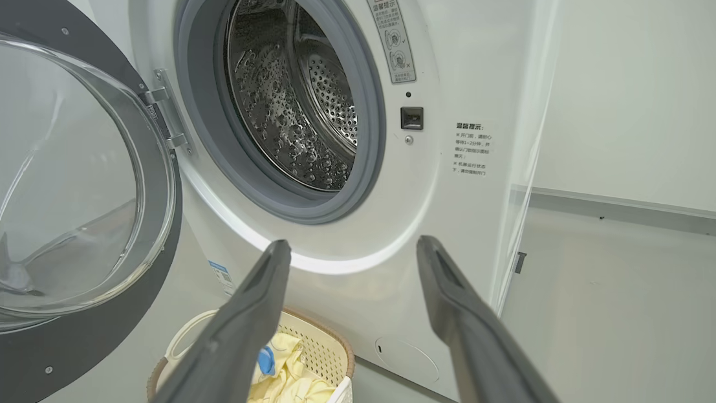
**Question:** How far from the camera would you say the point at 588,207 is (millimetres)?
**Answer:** about 895 millimetres

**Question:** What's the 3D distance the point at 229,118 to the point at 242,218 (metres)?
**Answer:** about 0.170 metres

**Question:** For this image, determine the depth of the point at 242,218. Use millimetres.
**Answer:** about 560 millimetres

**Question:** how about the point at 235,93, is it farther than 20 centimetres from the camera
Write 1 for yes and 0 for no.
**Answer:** 1

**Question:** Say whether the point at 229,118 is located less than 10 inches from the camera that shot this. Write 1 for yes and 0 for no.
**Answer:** 0

